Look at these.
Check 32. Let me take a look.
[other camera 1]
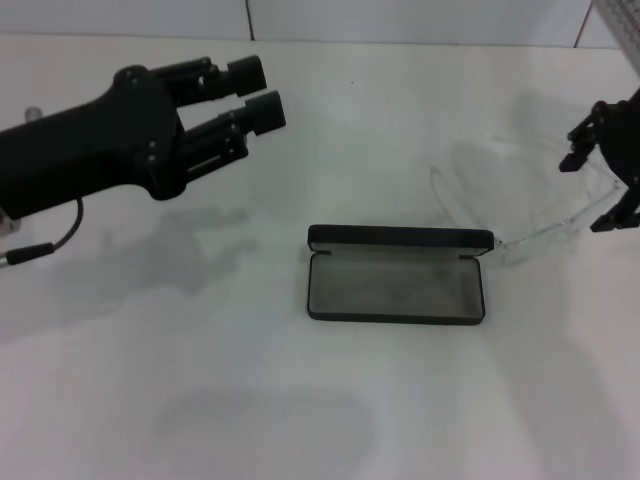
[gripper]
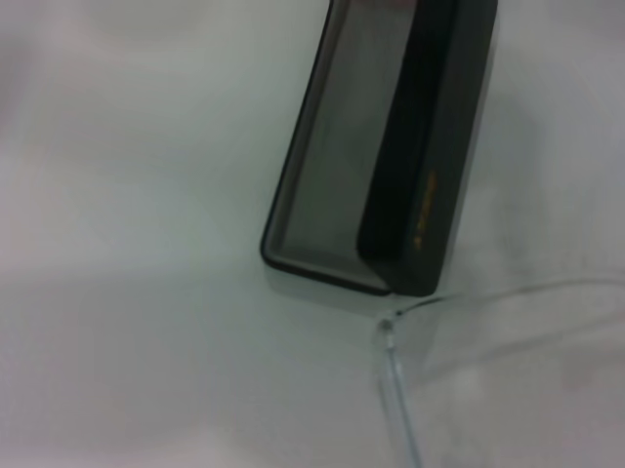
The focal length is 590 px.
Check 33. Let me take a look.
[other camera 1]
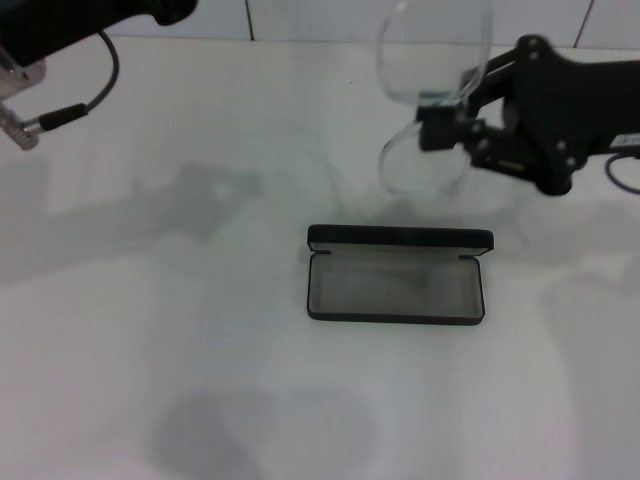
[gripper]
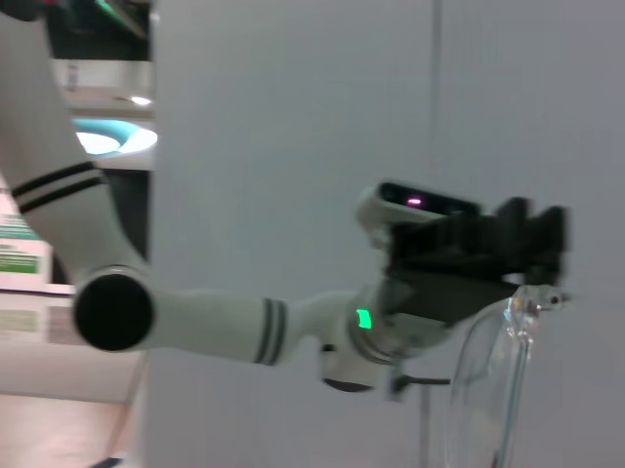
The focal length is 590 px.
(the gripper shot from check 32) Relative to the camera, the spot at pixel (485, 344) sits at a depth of 28.5 cm.
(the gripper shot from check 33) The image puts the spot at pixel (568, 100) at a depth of 75.7 cm.
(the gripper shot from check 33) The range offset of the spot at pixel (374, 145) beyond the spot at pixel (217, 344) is 27.0 cm.
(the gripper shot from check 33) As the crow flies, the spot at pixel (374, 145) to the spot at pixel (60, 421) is 290.4 cm.
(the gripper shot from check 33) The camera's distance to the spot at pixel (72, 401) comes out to 339.2 cm.
